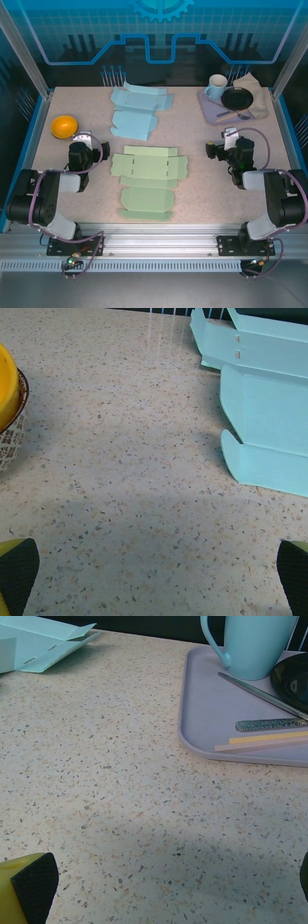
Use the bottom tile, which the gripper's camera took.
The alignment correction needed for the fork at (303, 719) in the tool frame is 137 mm to the right and 4 mm up.
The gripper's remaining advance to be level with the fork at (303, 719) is 202 mm.
